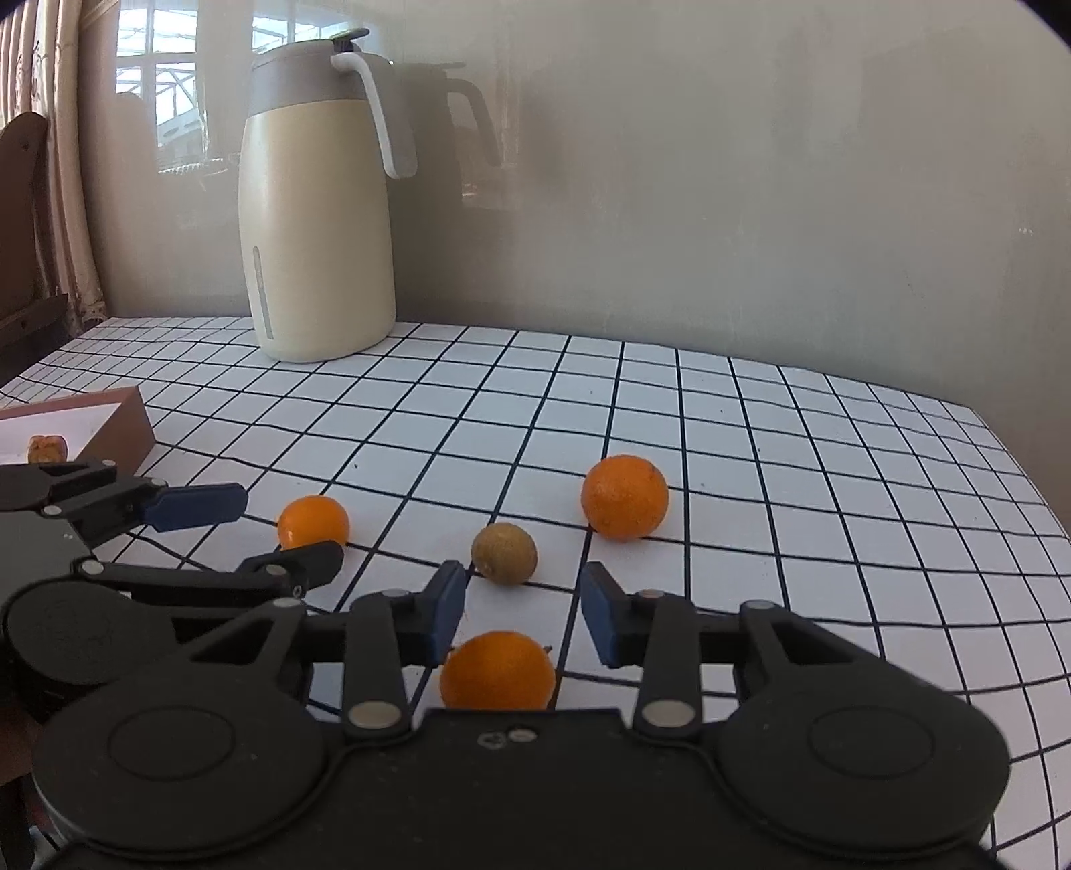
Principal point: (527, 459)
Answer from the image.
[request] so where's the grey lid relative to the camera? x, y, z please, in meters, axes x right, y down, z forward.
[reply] (-0.170, -0.284, 0.263)
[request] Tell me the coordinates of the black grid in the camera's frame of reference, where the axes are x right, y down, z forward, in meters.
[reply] (0.211, 0.034, 0.241)
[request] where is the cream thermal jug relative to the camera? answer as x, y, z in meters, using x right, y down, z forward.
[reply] (-0.145, -0.249, 0.293)
